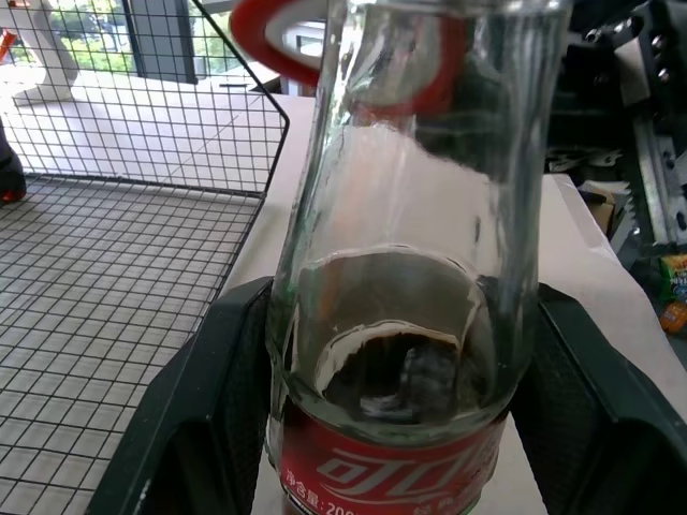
Camera-to-spot at 652,177 range? No need to be exact. Use a full sentence. The distance between the lens and the spot at 652,177 is 12 cm.
Where along the depth axis is the spot at 30,174, counting from the camera? No need to be exact. Use a full sentence. Relative to the camera, the spot at 30,174 sits at a depth of 34 cm.
What's the depth to the spot at 568,202? No need to be exact. Use a full sentence. The range from the camera to the spot at 568,202 is 37 cm.
Tell me how far into the scene the spot at 251,296 sits, measured from the camera. No need to be exact. Use a full sentence. Relative to the camera, the spot at 251,296 sits at a depth of 8 cm.
Find the distance between the spot at 96,214 and the camera. No need to be exact. Use a full sentence. The image puts the spot at 96,214 at a depth of 31 cm.
What distance separates the spot at 66,315 from the camera? No need to be exact. Use a full sentence. Judging by eye, the spot at 66,315 is 23 cm from the camera.
